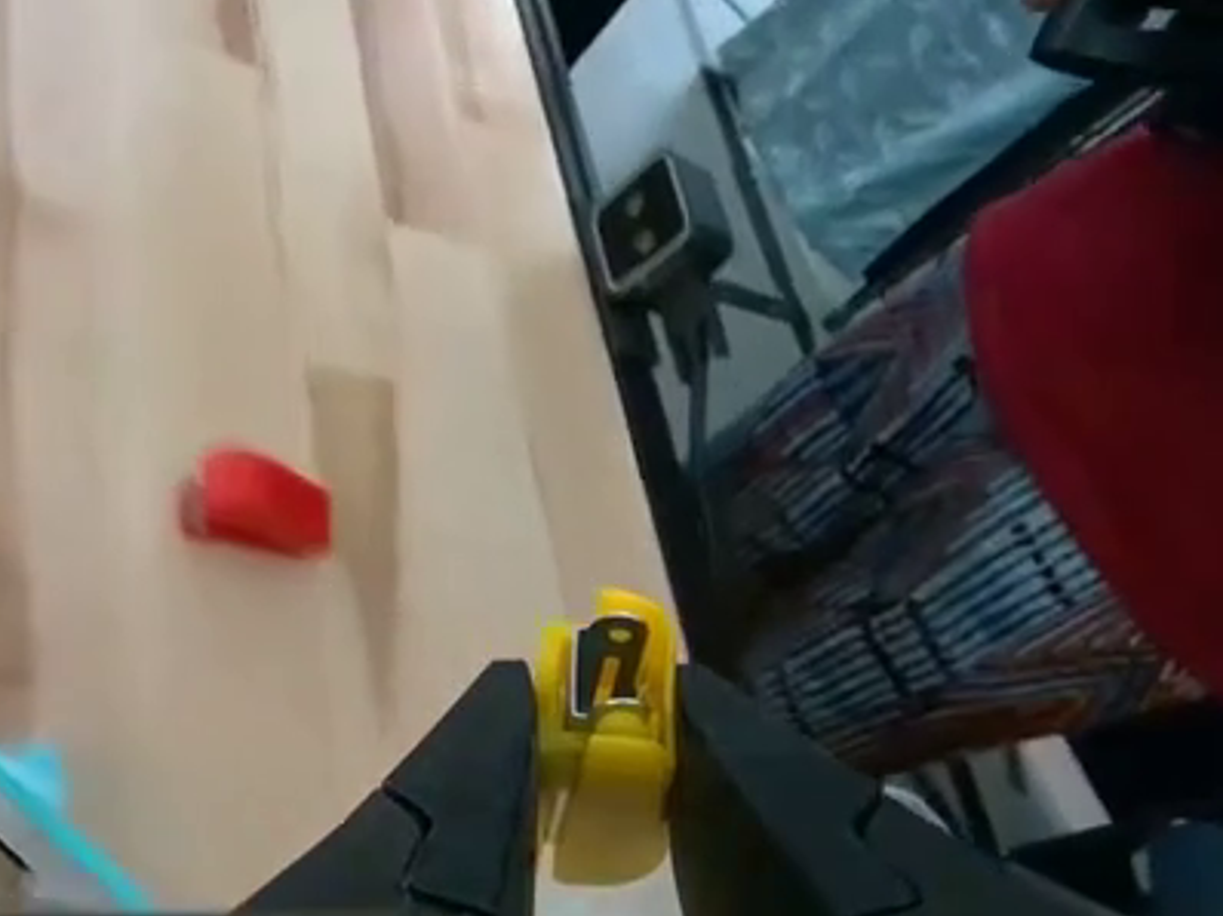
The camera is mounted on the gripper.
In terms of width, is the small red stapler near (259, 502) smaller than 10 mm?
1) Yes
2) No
2

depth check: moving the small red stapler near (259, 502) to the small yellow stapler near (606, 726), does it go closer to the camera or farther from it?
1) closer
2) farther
1

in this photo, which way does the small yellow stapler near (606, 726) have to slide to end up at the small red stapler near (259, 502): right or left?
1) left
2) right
1

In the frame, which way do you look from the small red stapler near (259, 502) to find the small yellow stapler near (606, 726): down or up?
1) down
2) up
1

